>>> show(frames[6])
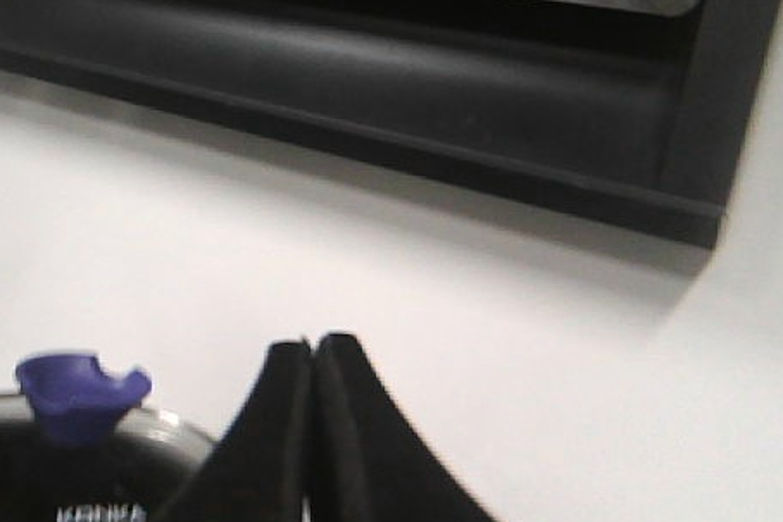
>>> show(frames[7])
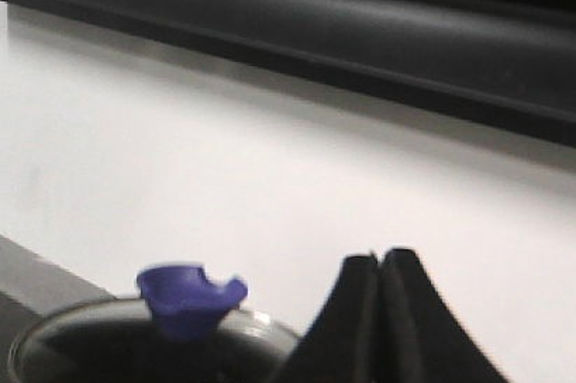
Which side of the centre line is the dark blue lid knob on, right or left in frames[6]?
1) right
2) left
2
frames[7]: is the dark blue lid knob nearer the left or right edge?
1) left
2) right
1
